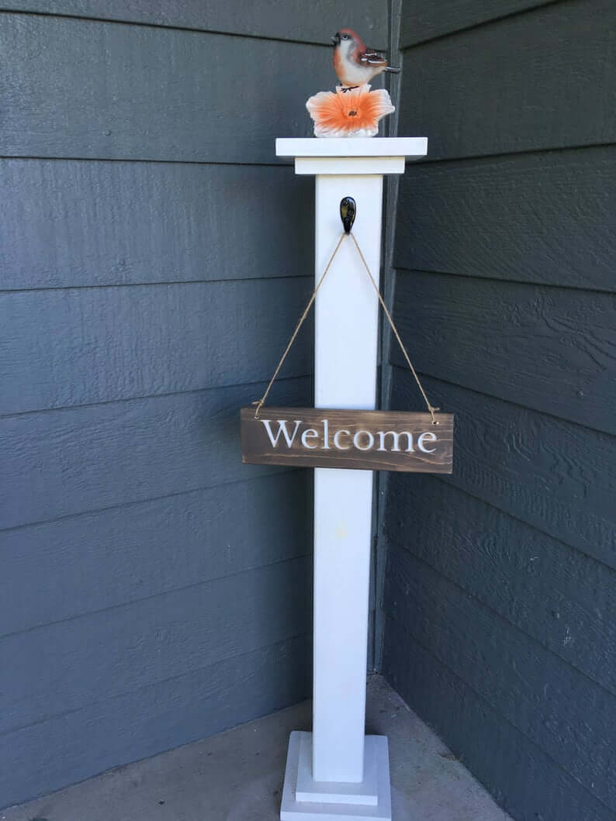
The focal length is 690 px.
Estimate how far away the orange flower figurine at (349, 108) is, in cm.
116.0
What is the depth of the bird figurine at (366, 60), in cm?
114.3
